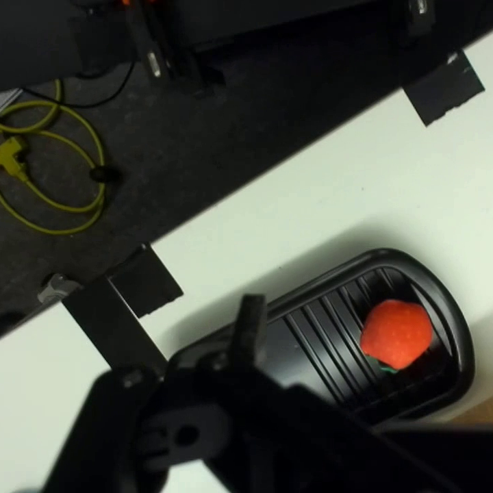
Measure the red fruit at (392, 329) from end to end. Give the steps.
True size ≈ 5.1 cm
Opposite edges: (367, 316), (427, 347)
Size in pixels = √((427 - 367)² + (347 - 316)²) = 68 px
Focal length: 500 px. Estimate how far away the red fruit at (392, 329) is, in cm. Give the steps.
Distance = focal length × true size / size in pixels = 500 × 5.1 / 68 = 37.5 cm
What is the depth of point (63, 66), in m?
0.446
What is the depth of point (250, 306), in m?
0.145
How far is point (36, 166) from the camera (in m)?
1.226
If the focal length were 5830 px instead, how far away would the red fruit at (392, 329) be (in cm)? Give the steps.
Distance = focal length × true size / size in pixels = 5830 × 5.1 / 68 = 437.2 cm
